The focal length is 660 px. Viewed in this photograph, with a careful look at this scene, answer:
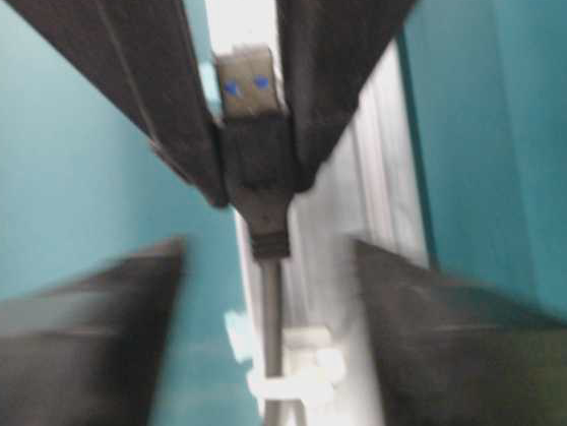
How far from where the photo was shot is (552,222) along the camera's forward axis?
241 mm

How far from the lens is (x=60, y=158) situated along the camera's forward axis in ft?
0.807

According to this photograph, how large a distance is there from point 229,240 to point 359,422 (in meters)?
0.079

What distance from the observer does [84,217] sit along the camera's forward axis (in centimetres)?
24.4

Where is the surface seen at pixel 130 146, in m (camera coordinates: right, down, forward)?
(-0.057, -0.025, 0.246)

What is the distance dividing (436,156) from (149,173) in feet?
0.347

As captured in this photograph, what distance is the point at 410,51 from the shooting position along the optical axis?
246 millimetres

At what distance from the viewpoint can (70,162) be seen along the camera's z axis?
0.807ft

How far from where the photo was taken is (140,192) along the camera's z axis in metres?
0.245

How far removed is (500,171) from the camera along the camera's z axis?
0.796 feet

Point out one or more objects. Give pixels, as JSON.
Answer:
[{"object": "cable", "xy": [271, 313]}]

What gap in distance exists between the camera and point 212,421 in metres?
0.238

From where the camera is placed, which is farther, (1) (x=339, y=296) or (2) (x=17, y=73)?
(2) (x=17, y=73)

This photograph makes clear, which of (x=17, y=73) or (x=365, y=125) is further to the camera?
(x=17, y=73)

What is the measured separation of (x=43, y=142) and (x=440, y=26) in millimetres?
154

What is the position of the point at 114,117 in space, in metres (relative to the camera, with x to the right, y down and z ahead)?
(-0.063, -0.036, 0.247)

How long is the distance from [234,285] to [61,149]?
0.268ft
